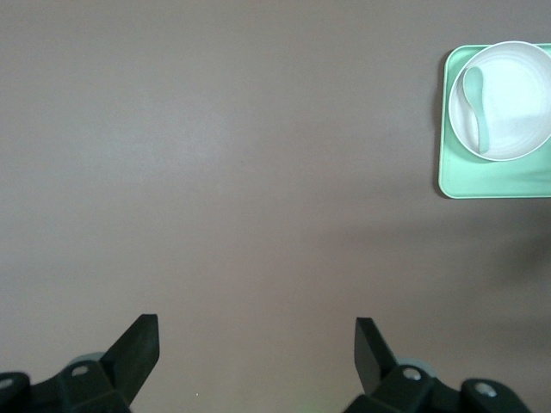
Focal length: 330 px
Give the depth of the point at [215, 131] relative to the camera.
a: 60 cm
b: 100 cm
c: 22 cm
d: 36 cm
a: 60 cm
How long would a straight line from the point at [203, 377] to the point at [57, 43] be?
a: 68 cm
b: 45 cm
a: 68 cm
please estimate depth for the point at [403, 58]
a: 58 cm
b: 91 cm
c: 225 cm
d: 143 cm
a: 58 cm
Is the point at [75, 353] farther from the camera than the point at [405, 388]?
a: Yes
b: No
a: Yes
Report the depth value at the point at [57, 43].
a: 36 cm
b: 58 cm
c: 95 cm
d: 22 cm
b: 58 cm
